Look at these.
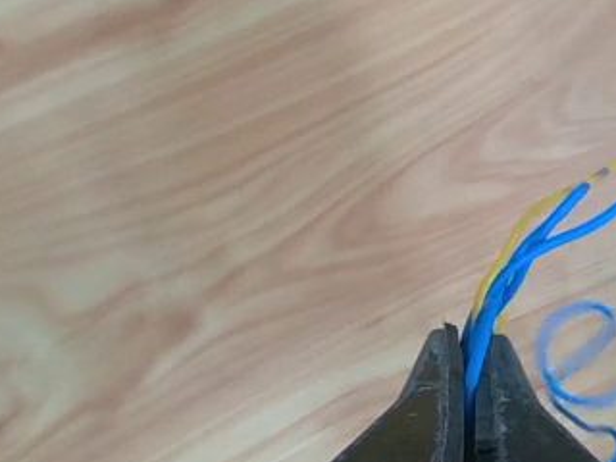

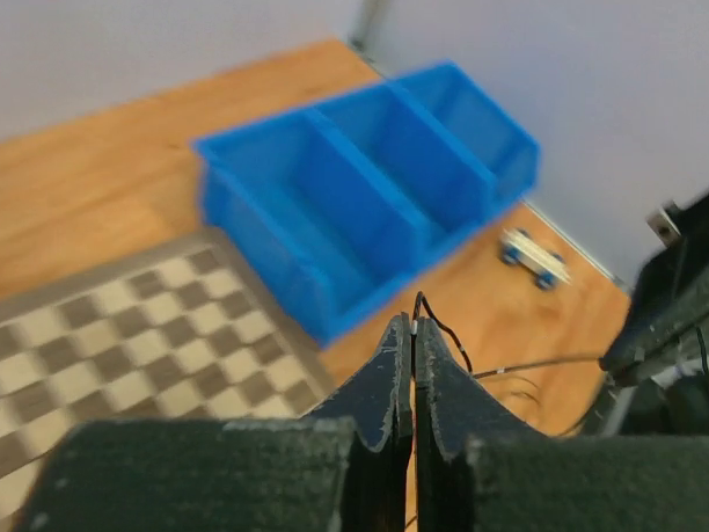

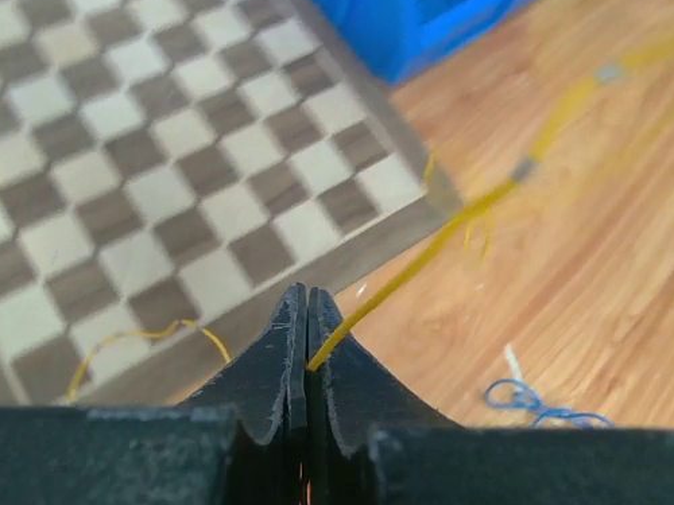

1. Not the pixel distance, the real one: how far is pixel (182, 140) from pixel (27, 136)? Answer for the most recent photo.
8.6 cm
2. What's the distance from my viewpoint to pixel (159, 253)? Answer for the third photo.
31.4 cm
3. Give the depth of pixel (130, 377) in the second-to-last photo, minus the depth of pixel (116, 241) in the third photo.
15.9 cm
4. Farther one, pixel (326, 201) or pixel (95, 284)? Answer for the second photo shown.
Pixel (326, 201)
